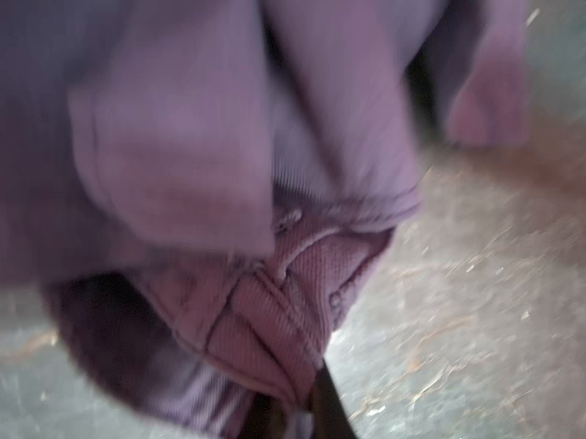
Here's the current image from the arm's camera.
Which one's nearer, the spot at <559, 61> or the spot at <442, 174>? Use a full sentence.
When the spot at <559, 61> and the spot at <442, 174> are compared by distance to the camera, the closer is the spot at <442, 174>.
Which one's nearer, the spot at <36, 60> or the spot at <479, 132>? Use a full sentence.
When the spot at <36, 60> and the spot at <479, 132> are compared by distance to the camera, the closer is the spot at <36, 60>.
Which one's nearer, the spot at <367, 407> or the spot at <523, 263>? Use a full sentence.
When the spot at <367, 407> and the spot at <523, 263> are compared by distance to the camera, the closer is the spot at <367, 407>.
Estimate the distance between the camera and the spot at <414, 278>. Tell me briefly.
The depth of the spot at <414, 278> is 186mm.
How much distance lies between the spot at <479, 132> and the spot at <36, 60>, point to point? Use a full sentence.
The distance from the spot at <479, 132> to the spot at <36, 60> is 261mm.
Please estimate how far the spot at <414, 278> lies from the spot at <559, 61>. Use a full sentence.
The actual distance between the spot at <414, 278> and the spot at <559, 61> is close to 233mm.
